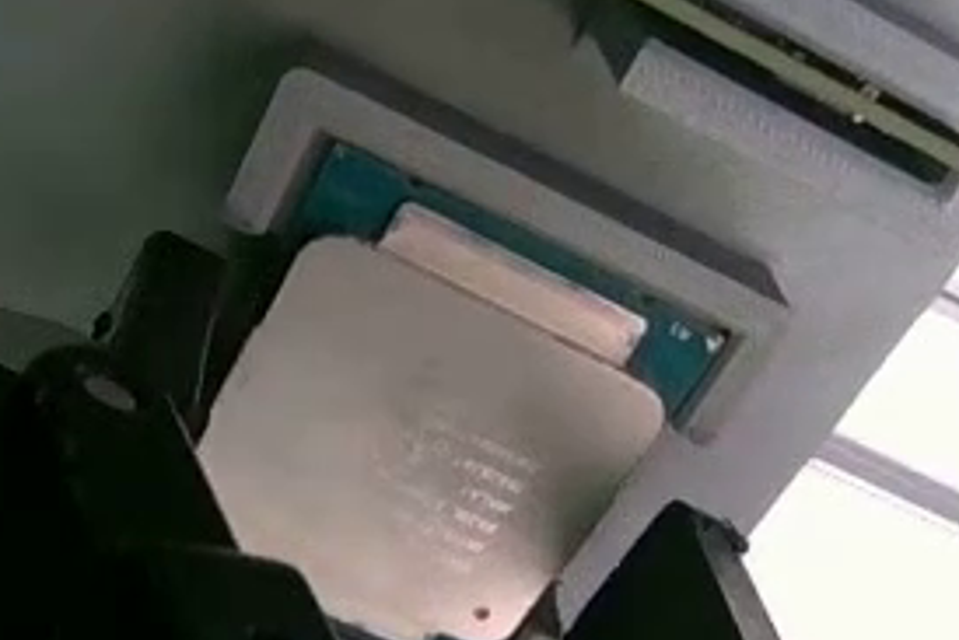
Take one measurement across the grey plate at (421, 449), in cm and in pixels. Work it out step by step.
True span ≈ 4.2 cm
Edge pixels: (239, 358), (571, 547)
Apparent span = sqrt((571 - 239)^2 + (547 - 358)^2) = 382 px
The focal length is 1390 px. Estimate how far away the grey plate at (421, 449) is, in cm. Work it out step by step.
Distance from the camera = focal length * true span / apparent span = 1390 * 4.2 / 382 = 15.3 cm
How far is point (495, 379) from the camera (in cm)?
14.4
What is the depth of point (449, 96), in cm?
14.3
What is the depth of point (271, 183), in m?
0.14
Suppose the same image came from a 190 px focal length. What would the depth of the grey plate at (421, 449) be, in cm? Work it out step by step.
Distance from the camera = focal length * true span / apparent span = 190 * 4.2 / 382 = 2.1 cm
